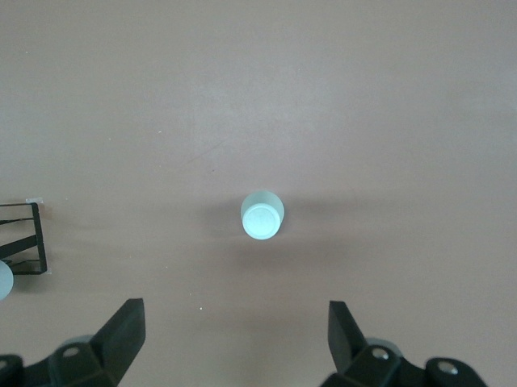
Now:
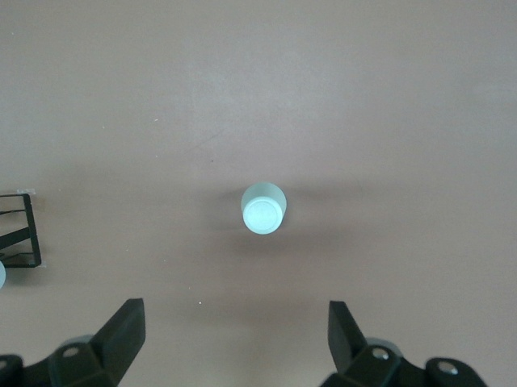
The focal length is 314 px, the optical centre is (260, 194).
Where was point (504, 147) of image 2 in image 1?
[491, 155]
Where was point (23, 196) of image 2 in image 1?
[31, 205]
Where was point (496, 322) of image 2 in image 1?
[490, 326]
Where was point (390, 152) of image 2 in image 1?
[383, 161]
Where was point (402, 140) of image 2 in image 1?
[394, 150]
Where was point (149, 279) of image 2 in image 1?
[152, 285]
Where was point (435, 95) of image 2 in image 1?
[423, 107]
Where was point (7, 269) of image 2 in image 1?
[15, 276]
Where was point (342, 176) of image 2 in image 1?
[338, 184]
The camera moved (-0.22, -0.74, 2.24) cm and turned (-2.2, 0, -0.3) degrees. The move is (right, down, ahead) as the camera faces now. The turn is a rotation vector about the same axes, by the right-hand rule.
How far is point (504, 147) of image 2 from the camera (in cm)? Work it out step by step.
In image 1: (491, 155)
Lens distortion: small
With the camera's turn undone = (491, 155) rotated by (2.2, 0, 0.3) degrees = (492, 144)
Parallax in x = 492 - 504 = -12 px
Pixels from centre = 492 - 260 = 232 px
Depth = (focal length · move right - pixels from centre · move ahead) / parallax = (314 · (-0.22) - 232 · 2.24) / (-12) = (-69.08 - 519.68) / (-12) = -588.76 / (-12) = 49.1 cm
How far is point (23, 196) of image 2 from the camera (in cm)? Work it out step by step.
In image 1: (31, 205)
Lens distortion: small
With the camera's turn undone = (31, 205) rotated by (2.2, 0, 0.3) degrees = (31, 192)
Parallax in x = 31 - 23 = 8 px, too small to triangulate
Depth ≈ 53.1 cm
